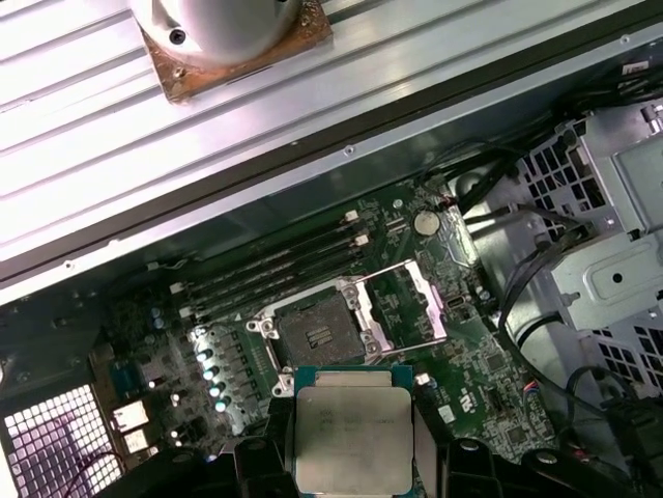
Relative to the camera, the cpu cover at column 406, row 309 sits at a depth of 32.9 centimeters.
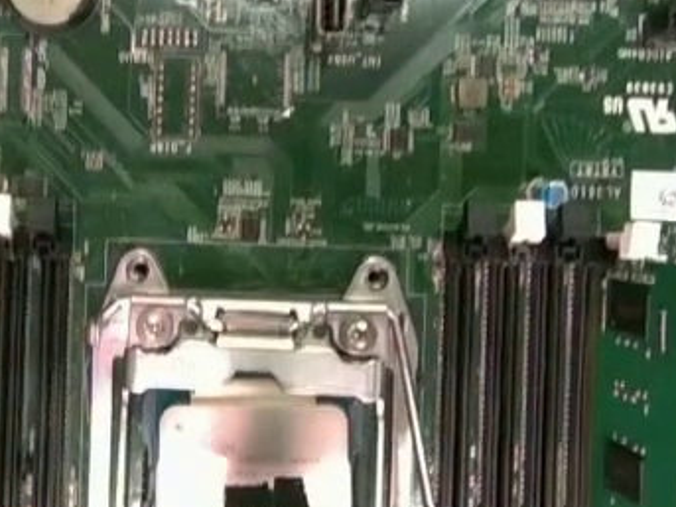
Relative to the camera, pixel column 178, row 423 sits at a depth of 17.5 centimeters.
